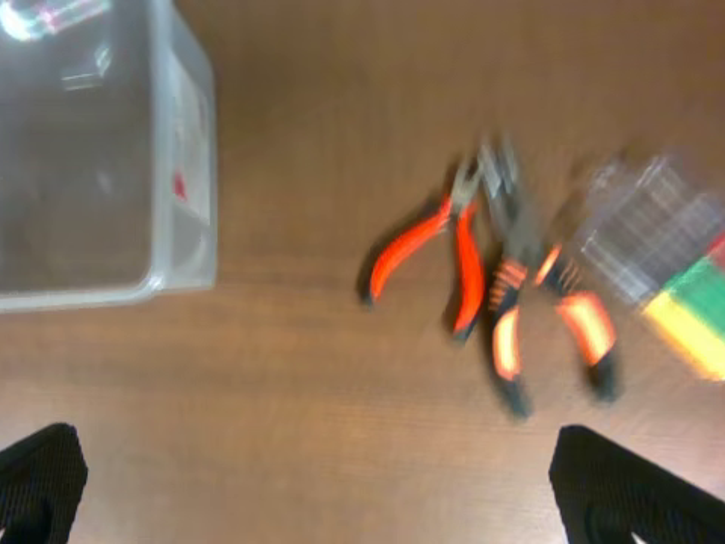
To line up with the pliers near [529, 256], the gripper must shift right.
Ignoring sideways offset, the pliers near [529, 256] are ahead of the fingertips along the gripper's axis by 219 millimetres.
